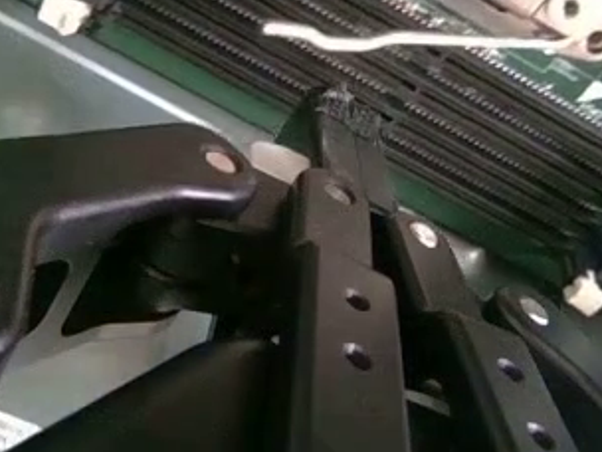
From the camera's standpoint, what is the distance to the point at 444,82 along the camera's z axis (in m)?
0.184

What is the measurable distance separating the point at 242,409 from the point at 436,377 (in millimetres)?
31

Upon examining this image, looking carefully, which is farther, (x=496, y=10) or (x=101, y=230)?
(x=496, y=10)

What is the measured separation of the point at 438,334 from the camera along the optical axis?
105mm

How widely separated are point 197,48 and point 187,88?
0.015 meters

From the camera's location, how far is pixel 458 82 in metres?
0.183

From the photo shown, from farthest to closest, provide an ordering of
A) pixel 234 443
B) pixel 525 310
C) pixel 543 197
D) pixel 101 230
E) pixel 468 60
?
pixel 543 197 → pixel 468 60 → pixel 525 310 → pixel 101 230 → pixel 234 443

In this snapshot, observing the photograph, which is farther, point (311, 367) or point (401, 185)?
point (401, 185)

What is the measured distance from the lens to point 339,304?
0.094 meters

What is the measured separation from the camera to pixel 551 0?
16.2 centimetres

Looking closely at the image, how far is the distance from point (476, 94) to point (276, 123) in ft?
0.163

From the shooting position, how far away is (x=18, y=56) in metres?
0.180

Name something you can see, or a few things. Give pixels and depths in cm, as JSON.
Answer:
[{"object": "lever", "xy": [414, 38], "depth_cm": 17.5}]

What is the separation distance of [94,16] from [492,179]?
10.3 centimetres

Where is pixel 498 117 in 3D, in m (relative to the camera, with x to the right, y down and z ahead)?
(0.047, -0.026, 0.187)

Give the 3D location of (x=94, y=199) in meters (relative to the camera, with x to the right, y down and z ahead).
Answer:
(-0.025, -0.003, 0.094)

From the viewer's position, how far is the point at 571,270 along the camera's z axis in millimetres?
203

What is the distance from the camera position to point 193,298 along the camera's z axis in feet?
0.378
